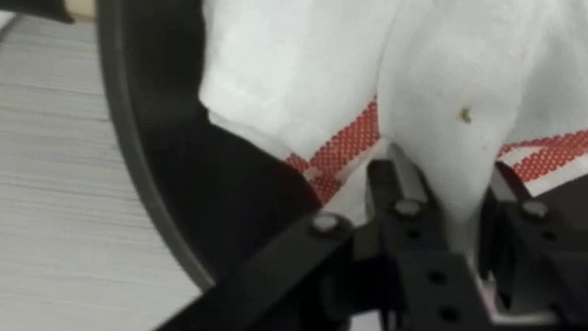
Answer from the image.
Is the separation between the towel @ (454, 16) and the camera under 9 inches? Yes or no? yes
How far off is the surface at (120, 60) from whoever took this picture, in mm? 153 millimeters
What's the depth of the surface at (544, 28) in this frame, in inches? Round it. 5 inches
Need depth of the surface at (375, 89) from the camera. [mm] 160 millimeters
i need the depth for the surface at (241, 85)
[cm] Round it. 17 centimeters
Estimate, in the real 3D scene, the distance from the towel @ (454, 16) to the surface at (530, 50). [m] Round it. 0.02 meters
